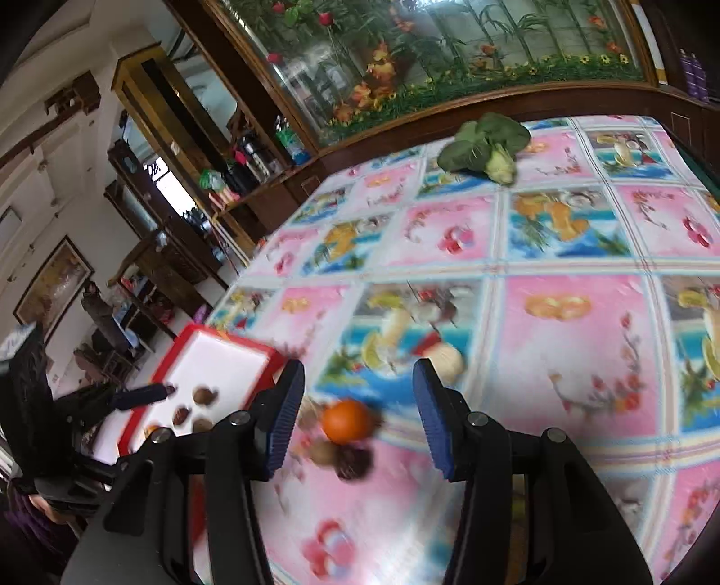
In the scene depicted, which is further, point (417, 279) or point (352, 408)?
point (417, 279)

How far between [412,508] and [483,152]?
37.4 cm

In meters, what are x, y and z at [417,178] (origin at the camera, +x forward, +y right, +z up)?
(0.432, 0.102, 0.200)

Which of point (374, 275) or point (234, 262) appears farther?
point (234, 262)

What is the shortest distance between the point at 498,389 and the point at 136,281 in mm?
4346

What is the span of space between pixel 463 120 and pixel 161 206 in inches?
144.02

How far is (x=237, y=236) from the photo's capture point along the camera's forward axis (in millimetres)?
2152

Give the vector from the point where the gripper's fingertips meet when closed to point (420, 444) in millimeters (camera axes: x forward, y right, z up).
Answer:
(26, 39, -58)

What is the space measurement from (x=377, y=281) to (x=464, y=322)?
0.379 feet

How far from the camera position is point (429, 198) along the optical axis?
369 mm

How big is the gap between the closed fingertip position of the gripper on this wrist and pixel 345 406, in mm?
55

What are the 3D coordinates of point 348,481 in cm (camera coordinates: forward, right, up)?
(15.8, -0.6, -12.5)

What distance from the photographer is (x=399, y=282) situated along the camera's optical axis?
0.904ft

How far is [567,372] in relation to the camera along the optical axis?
133 mm

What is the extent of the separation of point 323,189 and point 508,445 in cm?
65.7

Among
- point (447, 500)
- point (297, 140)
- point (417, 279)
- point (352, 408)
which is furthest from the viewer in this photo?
point (297, 140)

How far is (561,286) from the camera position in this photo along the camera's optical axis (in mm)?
172

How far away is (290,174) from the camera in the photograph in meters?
1.418

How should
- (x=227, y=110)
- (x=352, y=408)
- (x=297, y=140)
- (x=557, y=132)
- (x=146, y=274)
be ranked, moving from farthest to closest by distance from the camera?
1. (x=227, y=110)
2. (x=297, y=140)
3. (x=146, y=274)
4. (x=557, y=132)
5. (x=352, y=408)

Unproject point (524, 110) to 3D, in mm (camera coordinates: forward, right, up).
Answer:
(767, 668, 744)

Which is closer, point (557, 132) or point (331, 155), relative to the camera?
point (557, 132)

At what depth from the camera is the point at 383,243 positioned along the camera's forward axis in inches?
13.55

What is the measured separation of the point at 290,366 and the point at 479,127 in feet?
1.214

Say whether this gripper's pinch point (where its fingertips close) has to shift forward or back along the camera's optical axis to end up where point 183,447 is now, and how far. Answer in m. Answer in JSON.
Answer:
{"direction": "back", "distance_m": 0.065}

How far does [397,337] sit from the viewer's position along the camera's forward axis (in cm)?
22.9

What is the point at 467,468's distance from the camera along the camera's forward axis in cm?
6.3

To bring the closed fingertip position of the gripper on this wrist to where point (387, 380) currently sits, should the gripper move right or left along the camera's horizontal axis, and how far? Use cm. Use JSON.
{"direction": "right", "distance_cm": 2.2}
